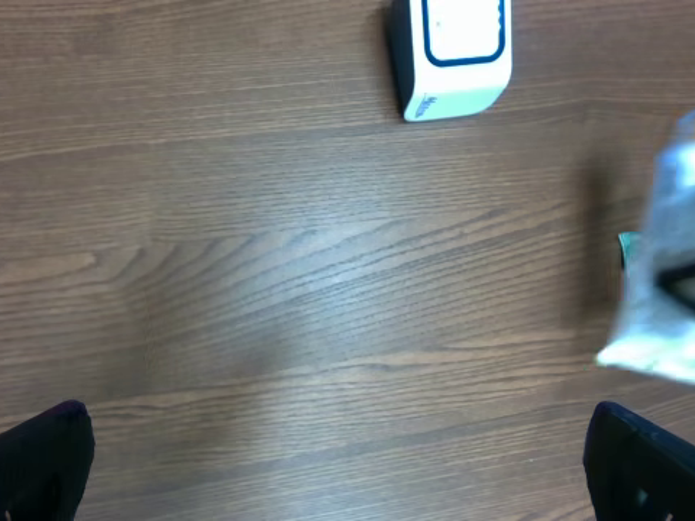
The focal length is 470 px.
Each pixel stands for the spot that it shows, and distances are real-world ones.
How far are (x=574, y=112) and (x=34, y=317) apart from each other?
1.747 feet

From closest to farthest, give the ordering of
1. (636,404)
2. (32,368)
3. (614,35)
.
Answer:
(32,368)
(636,404)
(614,35)

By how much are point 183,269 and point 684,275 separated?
39.5 cm

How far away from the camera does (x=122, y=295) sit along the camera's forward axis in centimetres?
38.3

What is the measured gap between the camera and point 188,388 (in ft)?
1.27

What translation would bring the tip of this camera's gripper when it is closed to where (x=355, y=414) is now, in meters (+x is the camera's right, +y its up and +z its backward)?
(0.011, -0.101, -0.316)

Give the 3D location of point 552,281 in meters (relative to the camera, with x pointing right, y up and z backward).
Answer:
(0.197, -0.020, -0.459)

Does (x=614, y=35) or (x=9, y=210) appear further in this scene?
(x=614, y=35)

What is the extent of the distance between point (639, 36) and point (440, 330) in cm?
38.2

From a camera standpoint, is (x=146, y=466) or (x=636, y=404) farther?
(x=636, y=404)

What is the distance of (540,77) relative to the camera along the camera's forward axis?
0.48 meters

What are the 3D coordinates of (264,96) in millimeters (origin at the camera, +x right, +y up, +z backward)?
(-75, 148, -421)

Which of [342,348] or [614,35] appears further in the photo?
[614,35]

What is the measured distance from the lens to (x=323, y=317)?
0.41 metres

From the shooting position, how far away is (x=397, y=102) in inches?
17.52

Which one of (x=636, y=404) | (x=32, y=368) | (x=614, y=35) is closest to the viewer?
(x=32, y=368)

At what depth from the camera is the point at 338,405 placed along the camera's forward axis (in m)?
0.41

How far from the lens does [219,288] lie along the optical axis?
0.40m

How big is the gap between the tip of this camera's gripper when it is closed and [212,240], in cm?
33.0

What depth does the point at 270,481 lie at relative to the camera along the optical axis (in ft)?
1.29

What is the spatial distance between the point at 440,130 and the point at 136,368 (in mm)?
345

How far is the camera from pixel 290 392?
1.319ft

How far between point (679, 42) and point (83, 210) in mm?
623

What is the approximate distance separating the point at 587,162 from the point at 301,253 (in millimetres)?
302

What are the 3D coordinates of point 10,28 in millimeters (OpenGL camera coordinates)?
(-285, 197, -385)

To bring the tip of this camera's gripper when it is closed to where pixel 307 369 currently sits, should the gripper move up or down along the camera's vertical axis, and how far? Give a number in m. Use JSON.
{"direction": "down", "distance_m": 0.061}

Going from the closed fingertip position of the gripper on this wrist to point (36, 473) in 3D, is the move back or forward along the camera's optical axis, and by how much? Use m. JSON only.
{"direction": "back", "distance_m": 0.018}
